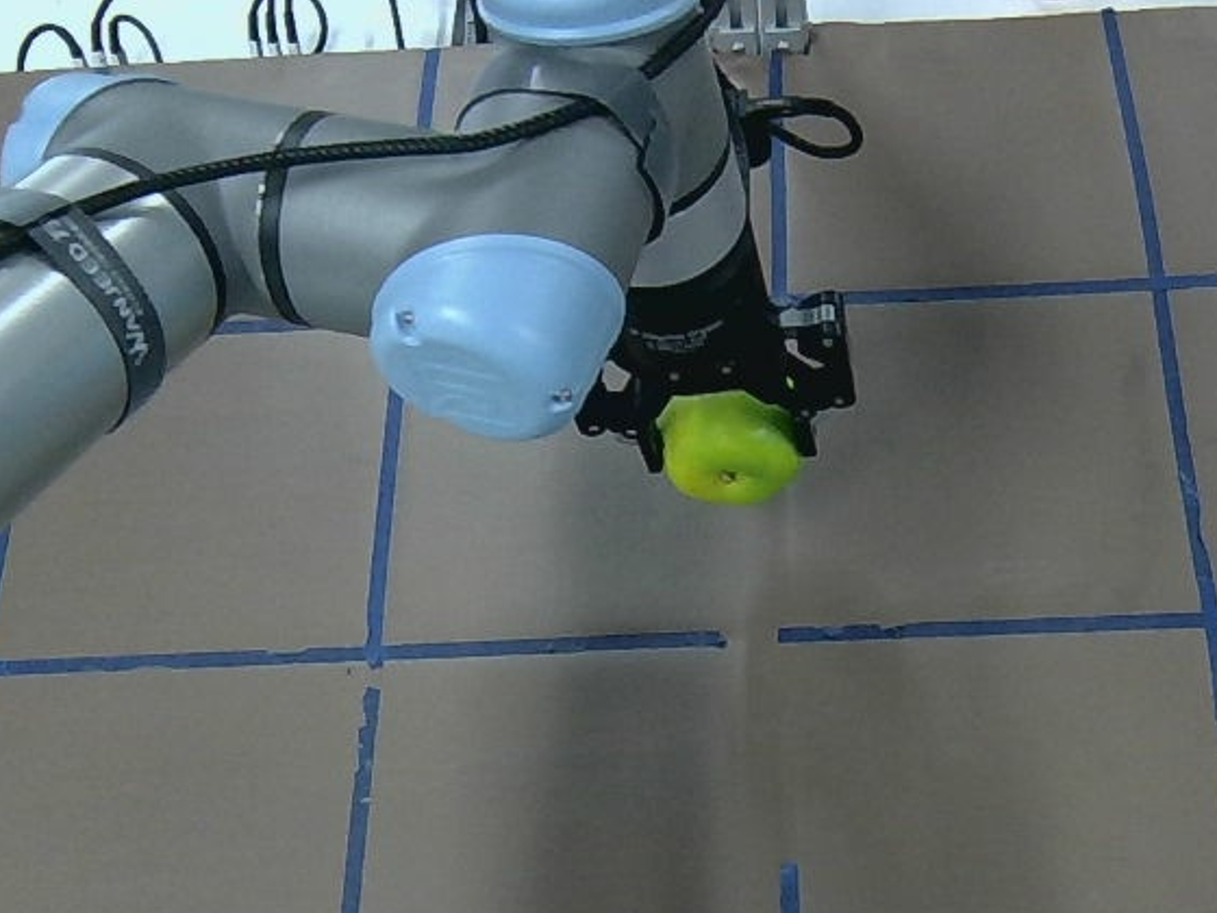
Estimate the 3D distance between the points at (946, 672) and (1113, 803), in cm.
11.8
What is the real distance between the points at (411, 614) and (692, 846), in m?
0.225
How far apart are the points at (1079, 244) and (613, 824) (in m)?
0.486
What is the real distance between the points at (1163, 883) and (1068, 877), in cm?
5.0
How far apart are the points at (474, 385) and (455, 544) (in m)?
0.420
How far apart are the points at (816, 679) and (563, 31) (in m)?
0.430
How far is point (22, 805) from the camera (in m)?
0.867
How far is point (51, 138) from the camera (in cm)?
52.0
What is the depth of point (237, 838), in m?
0.855
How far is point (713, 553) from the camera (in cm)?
90.7
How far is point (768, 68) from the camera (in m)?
1.052
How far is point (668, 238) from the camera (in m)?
0.610
